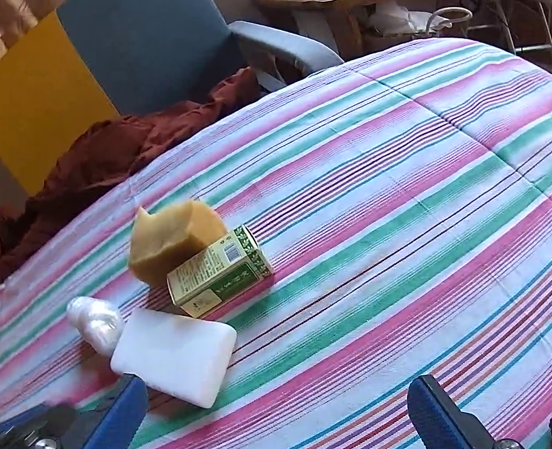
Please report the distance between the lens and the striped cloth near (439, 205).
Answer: ~232 millimetres.
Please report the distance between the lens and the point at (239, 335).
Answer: ~218 millimetres.
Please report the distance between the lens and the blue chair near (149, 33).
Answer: ~736 millimetres.
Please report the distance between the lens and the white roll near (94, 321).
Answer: ~232 millimetres.
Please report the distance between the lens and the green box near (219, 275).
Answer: ~221 millimetres.
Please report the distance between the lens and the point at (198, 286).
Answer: ~219 millimetres.
